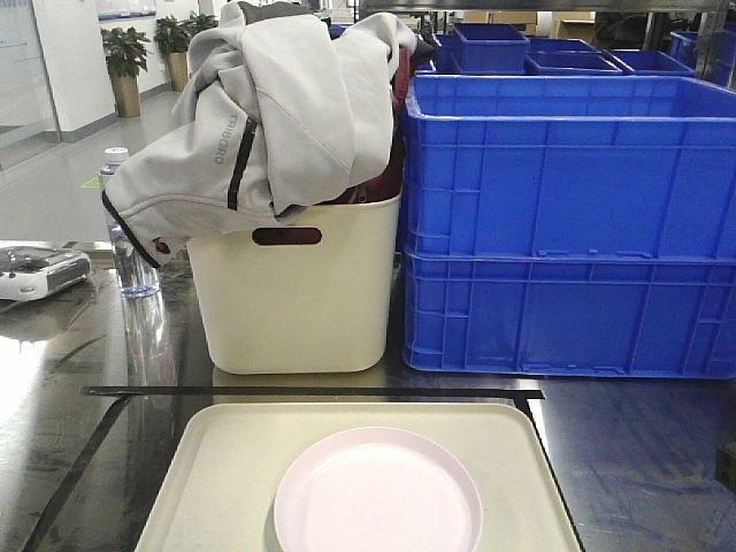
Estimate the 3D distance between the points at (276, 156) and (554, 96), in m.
0.545
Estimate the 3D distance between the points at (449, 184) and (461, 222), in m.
0.047
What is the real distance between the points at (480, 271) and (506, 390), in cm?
16.0
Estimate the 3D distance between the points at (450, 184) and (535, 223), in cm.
10.8
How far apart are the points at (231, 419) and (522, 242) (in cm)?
38.7
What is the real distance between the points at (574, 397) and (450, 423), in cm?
17.0
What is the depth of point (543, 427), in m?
0.636
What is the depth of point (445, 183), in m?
0.617
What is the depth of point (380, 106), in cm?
56.6
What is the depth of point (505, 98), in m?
0.870
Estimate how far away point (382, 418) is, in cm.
64.5
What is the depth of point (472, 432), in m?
0.625
